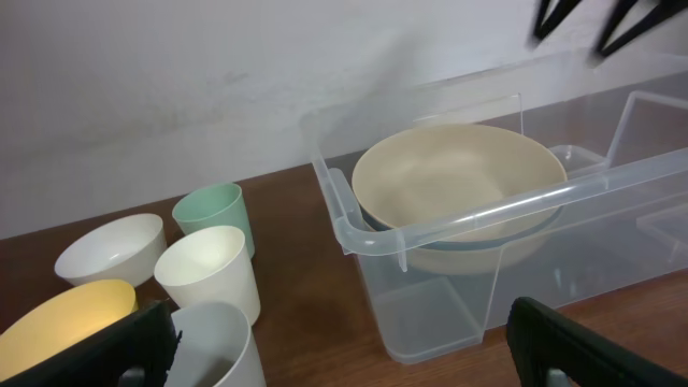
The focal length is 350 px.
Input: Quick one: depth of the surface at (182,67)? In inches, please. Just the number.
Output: 20.3
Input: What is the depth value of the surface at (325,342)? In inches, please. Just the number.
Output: 11.7
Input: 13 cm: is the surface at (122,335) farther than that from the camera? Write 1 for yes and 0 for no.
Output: 0
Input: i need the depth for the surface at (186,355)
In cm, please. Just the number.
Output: 23.6
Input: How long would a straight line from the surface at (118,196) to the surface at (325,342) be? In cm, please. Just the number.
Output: 47.2
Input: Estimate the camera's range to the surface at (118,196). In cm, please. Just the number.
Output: 57.5
